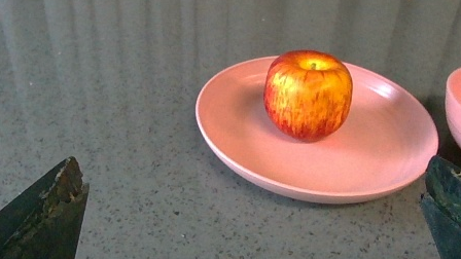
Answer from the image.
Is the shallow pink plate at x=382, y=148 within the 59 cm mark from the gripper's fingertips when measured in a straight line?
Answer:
Yes.
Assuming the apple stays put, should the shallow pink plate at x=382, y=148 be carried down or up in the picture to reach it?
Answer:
Up.
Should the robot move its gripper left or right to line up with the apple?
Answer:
Right.
